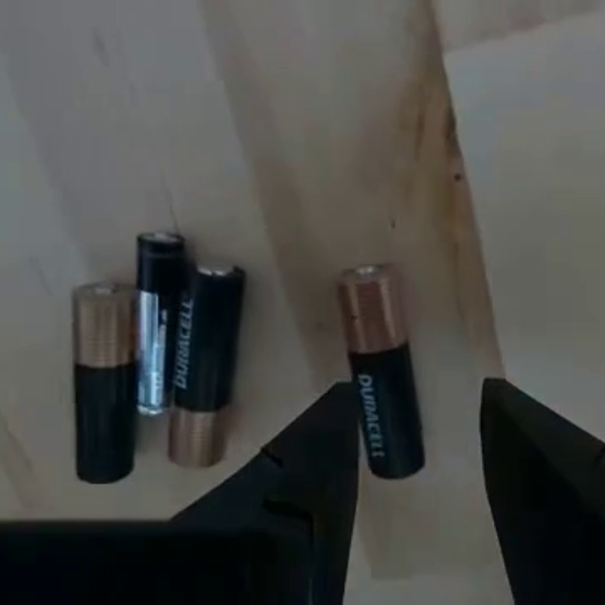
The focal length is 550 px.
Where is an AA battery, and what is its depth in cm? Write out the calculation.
Position in the image: (210, 308)
Edges: (176, 363), (234, 369)
Size in the image = sqrt((234 - 176)^2 + (369 - 363)^2) = 58 px
True size: about 1.3 cm
Depth = focal length * true size / size in the image = 550 * 1.3 / 58 = 12.3 cm
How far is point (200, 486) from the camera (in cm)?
14.4
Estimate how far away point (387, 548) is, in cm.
14.3
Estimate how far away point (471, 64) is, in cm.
10.8
